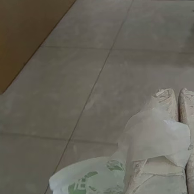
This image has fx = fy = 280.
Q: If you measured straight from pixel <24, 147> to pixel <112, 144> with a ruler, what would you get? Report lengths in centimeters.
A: The distance is about 32.6 cm.
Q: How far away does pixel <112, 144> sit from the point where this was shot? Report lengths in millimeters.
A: Around 1023 mm.
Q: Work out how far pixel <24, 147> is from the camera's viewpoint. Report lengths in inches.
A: Roughly 43.2 in.
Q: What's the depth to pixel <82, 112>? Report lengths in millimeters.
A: It's about 1177 mm away.
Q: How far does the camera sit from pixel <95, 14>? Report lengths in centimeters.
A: It's roughly 181.6 cm from the lens.
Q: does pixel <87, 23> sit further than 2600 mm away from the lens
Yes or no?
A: No.
